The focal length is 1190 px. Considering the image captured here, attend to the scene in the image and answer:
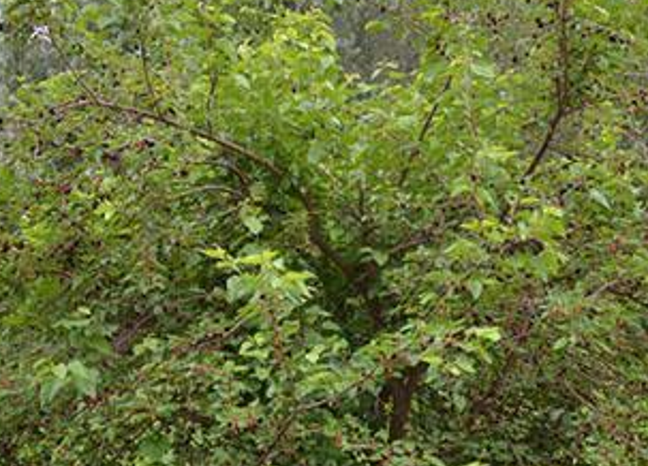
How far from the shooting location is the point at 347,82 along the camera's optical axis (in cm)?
362

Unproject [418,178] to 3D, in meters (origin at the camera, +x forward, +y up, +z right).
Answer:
(3.44, 0.16, 0.27)

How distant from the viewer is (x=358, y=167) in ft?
11.2

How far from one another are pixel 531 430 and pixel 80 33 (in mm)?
1739

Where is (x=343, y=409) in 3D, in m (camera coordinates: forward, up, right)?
(3.30, -0.49, 0.05)

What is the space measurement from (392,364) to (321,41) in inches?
52.4

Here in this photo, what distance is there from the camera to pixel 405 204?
343cm

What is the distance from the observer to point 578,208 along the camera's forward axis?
10.7 feet

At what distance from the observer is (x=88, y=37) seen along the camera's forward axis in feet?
11.3

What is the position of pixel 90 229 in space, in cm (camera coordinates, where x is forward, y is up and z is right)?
(334, 1, -64)

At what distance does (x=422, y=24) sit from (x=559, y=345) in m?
1.40

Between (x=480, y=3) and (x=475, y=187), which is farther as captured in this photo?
(x=480, y=3)

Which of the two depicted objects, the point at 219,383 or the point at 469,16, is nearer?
the point at 219,383

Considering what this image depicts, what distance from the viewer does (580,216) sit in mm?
3250

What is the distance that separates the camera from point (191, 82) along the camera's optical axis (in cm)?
350

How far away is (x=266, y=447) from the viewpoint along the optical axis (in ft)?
9.90

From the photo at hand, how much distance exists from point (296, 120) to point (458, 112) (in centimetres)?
45

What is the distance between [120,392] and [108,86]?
93 centimetres

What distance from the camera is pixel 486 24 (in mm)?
3581

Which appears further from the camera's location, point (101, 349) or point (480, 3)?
point (480, 3)

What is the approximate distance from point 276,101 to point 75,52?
0.60 meters
